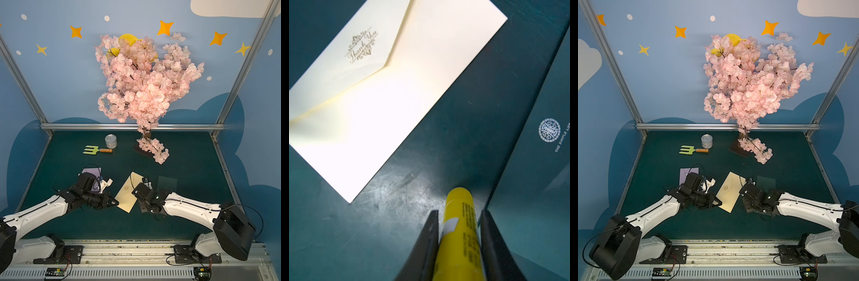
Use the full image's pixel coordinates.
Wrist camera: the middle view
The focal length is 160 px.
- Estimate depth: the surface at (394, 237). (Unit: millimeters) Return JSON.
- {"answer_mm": 164}
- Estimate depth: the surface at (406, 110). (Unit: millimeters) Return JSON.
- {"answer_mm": 154}
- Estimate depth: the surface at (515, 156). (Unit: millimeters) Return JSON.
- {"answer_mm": 140}
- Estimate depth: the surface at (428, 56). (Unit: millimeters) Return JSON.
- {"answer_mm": 148}
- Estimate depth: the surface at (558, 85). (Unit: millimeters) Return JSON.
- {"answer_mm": 130}
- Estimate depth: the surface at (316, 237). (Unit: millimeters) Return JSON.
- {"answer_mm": 176}
